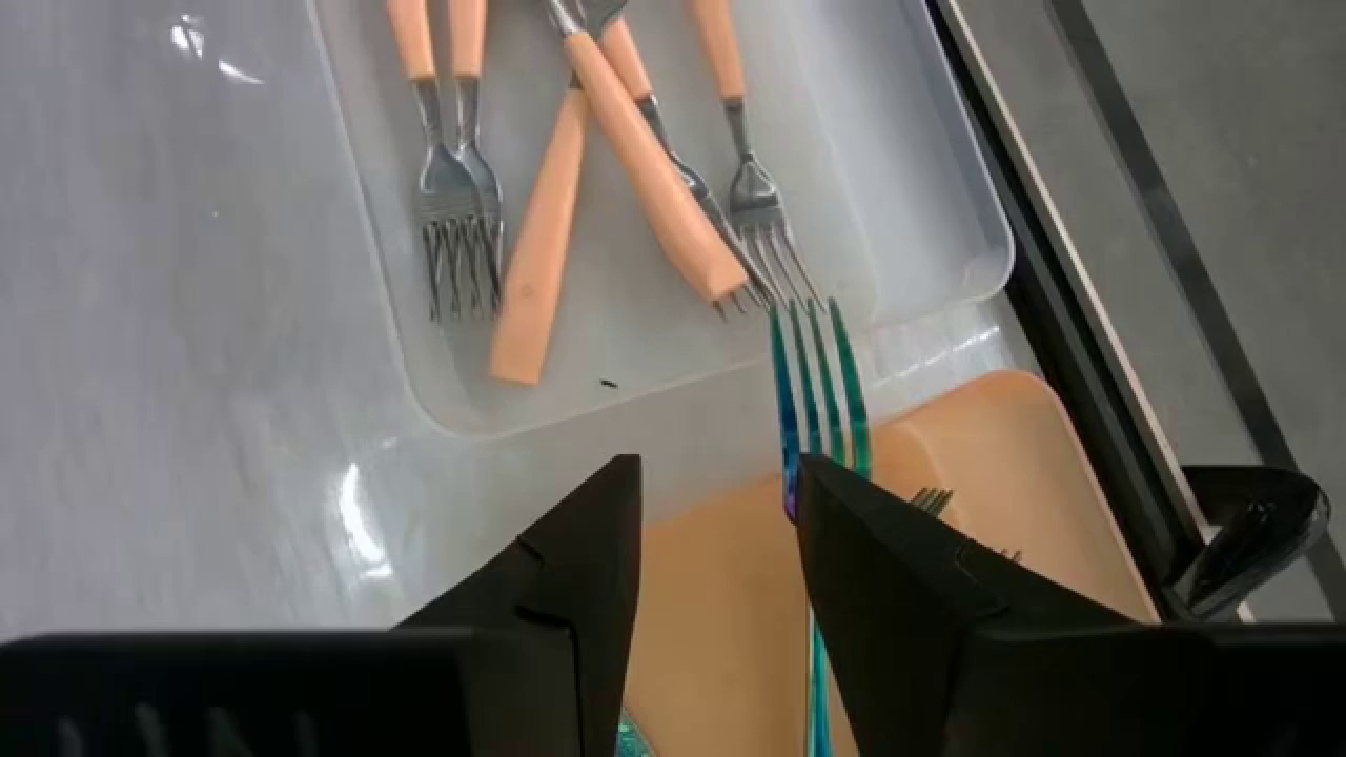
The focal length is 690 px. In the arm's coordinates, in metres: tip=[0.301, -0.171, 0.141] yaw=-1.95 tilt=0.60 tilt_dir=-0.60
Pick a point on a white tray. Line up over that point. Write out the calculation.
White tray: pixel (863, 133)
Where the gripper would land: (640, 519)
Gap right in the image ≈ 0.085 m
Gap up in the image ≈ 0.150 m
Image right, in the arm's axes = (cos(yaw), sin(yaw)) = (cos(-1.95), sin(-1.95)) = (-0.370, -0.929)
Image up, in the arm's axes = (-sin(yaw), cos(yaw)) = (0.929, -0.370)
Move = gap right * image right + gap up * image up = 0.085 * (-0.370, -0.929) + 0.150 * (0.929, -0.370) = (0.108, -0.134) m
Goal = tip + move = (0.301, -0.171) + (0.108, -0.134) = (0.409, -0.305) m
Length of the move = sqrt(0.108^2 + (-0.134)^2) = 0.172 m
Lined up to begin with (within 0.02 m)? 0.172 >= 0.02, so no
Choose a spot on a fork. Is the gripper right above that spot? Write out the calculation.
Fork: pixel (446, 190)
Where the gripper would land: (640, 519)
Gap right in the image ≈ -0.072 m
Gap up in the image ≈ 0.114 m
Image right, in the arm's axes = (cos(yaw), sin(yaw)) = (cos(-1.95), sin(-1.95)) = (-0.370, -0.929)
Image up, in the arm's axes = (-sin(yaw), cos(yaw)) = (0.929, -0.370)
Move = gap right * image right + gap up * image up = -0.072 * (-0.370, -0.929) + 0.114 * (0.929, -0.370) = (0.133, 0.025) m
Goal = tip + move = (0.301, -0.171) + (0.133, 0.025) = (0.434, -0.146) m
Length of the move = sqrt(0.133^2 + 0.025^2) = 0.135 m
Lined up (within 0.02 m)? 0.135 >= 0.02, so no
